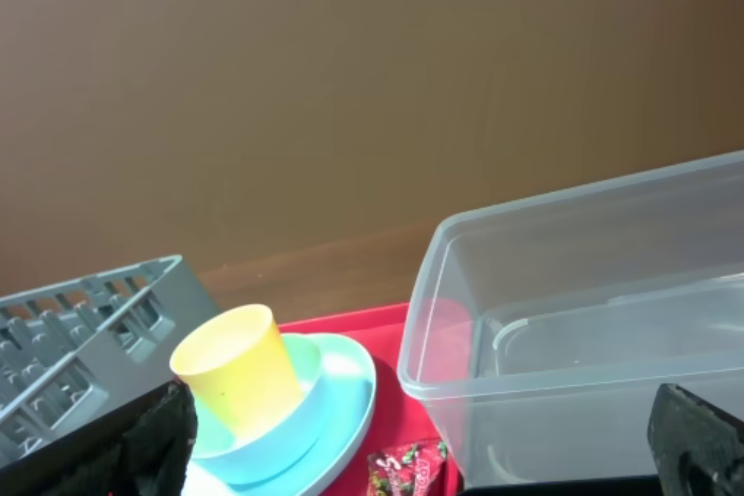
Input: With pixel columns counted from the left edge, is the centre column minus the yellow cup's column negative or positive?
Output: positive
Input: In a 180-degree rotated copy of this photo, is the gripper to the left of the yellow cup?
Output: yes
